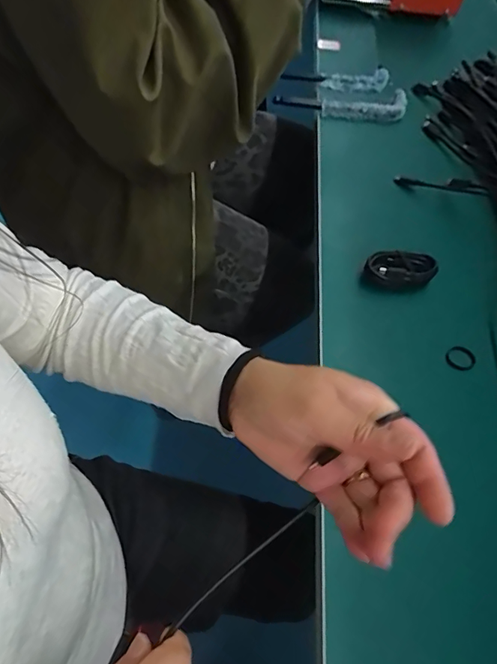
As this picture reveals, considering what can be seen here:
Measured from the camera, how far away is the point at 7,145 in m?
0.551

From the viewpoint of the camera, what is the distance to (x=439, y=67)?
2.494 feet

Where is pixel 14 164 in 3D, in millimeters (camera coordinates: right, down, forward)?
(-300, -206, 564)

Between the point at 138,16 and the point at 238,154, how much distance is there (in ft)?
1.381

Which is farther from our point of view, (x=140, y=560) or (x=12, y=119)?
(x=12, y=119)

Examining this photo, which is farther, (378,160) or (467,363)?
(378,160)

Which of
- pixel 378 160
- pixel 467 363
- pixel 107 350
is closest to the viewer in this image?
pixel 107 350

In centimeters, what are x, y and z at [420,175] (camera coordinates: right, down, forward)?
(19.9, -17.6, 59.7)

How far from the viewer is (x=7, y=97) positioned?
519mm

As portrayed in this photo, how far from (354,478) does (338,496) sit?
15 mm

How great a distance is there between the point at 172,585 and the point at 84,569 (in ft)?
0.650

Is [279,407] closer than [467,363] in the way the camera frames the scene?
Yes

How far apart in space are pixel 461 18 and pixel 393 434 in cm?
83.1

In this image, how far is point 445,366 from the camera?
499 millimetres

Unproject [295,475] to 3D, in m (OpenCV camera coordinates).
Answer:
(0.029, 0.093, 0.270)

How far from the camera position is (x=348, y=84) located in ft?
2.268

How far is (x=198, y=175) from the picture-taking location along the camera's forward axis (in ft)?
1.987

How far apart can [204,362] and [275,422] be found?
68 millimetres

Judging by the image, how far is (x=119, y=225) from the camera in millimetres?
587

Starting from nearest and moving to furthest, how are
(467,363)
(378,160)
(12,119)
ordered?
(467,363)
(12,119)
(378,160)

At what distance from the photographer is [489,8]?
0.833m

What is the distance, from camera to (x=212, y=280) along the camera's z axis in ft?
2.207
